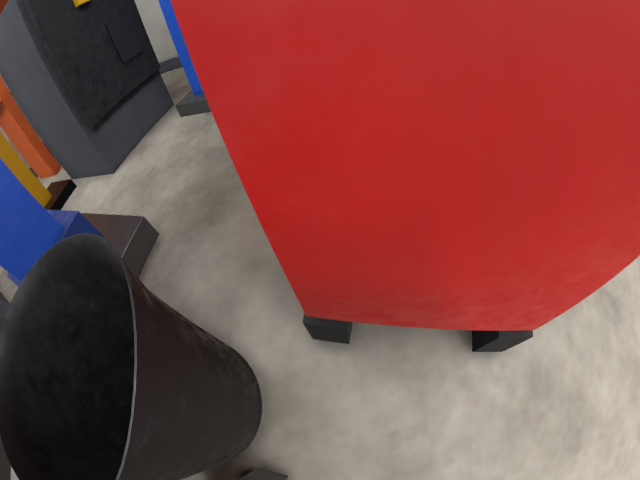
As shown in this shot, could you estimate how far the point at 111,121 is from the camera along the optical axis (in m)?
1.22

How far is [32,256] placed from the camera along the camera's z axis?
20.51 inches

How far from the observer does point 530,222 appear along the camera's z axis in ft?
0.66

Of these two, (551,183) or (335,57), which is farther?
(551,183)

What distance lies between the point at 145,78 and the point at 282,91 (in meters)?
1.93

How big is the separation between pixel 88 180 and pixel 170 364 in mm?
1882

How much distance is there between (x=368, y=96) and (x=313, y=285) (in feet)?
0.98

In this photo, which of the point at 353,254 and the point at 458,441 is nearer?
the point at 353,254

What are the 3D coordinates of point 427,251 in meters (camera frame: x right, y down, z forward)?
(0.115, 0.012, 0.274)

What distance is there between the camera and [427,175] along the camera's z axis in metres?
0.19

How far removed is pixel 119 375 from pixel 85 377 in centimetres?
12.1

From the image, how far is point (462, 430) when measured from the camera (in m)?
0.50

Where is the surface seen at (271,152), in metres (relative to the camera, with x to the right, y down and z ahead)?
(-0.038, -0.068, 0.200)

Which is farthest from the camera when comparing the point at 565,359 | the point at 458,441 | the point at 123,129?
the point at 123,129

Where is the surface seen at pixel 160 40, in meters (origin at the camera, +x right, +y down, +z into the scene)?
(-1.910, -2.389, 2.219)

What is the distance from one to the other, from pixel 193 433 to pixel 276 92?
42.8 cm

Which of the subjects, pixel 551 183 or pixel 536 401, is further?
pixel 536 401

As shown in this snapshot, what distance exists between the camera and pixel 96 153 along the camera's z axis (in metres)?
1.18

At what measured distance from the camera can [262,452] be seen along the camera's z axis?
527 millimetres

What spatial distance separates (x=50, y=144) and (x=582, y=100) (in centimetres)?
237.1

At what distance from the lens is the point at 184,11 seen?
0.11 metres

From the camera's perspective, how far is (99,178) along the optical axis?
1.34 m

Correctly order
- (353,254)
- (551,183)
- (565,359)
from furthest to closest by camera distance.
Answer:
1. (565,359)
2. (353,254)
3. (551,183)
